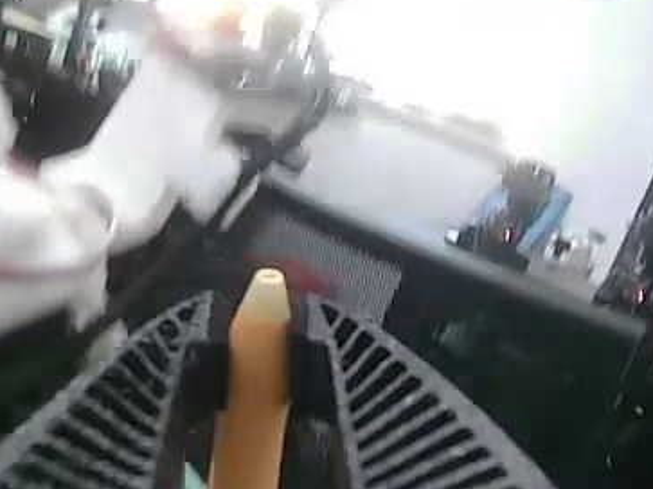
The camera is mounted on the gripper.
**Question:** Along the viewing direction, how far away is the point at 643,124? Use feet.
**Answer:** 6.8 ft

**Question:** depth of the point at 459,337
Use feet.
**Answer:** 2.2 ft

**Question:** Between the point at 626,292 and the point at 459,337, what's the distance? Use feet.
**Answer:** 2.8 ft

